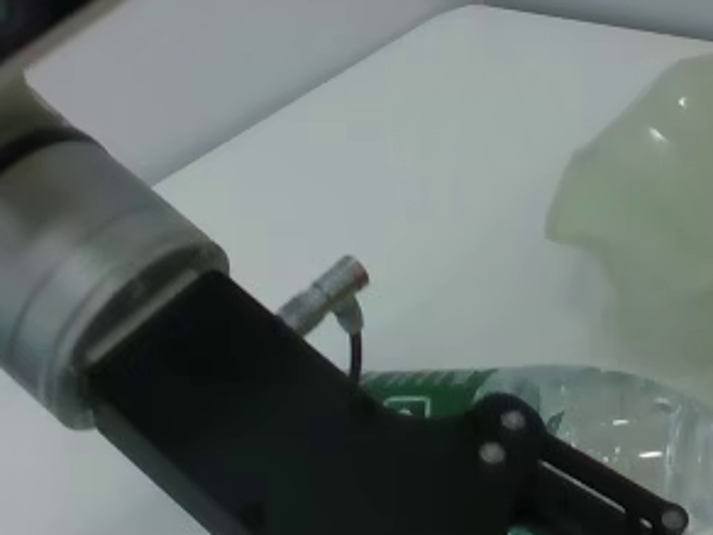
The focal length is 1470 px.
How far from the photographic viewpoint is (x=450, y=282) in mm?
640

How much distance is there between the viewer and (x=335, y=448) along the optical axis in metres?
0.312

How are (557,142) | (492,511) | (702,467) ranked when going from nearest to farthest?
1. (492,511)
2. (702,467)
3. (557,142)

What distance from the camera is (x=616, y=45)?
79.2 centimetres

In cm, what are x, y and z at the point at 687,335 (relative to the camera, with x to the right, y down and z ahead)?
(11.9, 2.5, 52.9)

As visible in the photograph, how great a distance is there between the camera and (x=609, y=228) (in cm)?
53.3

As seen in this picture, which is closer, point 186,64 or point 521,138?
point 521,138

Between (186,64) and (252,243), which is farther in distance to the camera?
(186,64)

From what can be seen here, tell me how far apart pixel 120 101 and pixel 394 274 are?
28.4 centimetres

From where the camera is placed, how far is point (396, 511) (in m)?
0.301

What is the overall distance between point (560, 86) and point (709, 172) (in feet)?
0.709

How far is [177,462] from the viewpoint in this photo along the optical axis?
318 millimetres

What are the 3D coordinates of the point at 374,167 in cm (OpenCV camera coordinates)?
(1.0, -5.3, 78.6)

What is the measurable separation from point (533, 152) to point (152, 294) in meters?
0.406

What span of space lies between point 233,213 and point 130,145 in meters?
0.112

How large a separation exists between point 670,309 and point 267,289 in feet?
0.912

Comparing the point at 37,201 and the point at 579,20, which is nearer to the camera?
the point at 37,201

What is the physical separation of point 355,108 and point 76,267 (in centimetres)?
55.5

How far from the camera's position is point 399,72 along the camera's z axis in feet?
2.952

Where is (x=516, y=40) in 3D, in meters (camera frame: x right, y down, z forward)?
(0.093, -0.132, 0.864)

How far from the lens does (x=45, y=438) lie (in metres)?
0.672

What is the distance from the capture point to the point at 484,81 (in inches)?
32.53

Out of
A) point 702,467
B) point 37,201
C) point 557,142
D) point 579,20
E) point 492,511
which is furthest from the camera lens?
point 579,20
